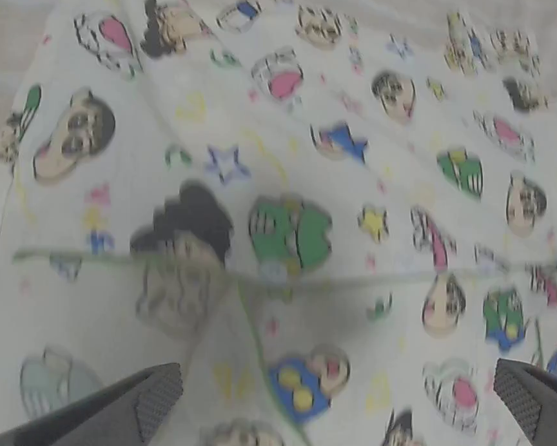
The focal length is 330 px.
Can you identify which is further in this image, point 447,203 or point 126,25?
point 447,203

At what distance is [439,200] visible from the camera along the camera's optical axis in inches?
9.16

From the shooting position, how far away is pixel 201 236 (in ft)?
0.508

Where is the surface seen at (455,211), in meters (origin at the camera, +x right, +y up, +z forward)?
(0.136, 0.008, 0.235)

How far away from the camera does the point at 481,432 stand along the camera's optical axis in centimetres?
18.8

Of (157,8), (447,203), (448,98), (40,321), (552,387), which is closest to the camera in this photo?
(552,387)

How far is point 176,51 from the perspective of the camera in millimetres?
193

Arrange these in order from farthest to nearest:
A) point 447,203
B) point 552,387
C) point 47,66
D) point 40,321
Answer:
point 447,203
point 47,66
point 40,321
point 552,387

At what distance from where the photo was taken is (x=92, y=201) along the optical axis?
0.140 m

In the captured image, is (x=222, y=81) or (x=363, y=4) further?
(x=363, y=4)

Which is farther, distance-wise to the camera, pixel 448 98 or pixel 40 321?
pixel 448 98

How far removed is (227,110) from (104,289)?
11.8 cm

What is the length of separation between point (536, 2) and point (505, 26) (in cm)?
14.6

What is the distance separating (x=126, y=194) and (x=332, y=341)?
0.131 metres

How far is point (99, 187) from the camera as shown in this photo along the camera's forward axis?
0.474ft

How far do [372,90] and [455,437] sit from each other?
0.266 meters

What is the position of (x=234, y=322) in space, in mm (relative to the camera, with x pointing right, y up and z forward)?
(-23, -50, 167)

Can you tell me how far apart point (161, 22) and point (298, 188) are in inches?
5.52

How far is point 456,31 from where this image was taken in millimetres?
305

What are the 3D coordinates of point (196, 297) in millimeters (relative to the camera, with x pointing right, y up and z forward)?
(-40, -36, 160)

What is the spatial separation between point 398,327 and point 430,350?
0.032 m

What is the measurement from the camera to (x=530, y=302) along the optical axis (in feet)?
0.734

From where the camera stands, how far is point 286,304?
0.179 m
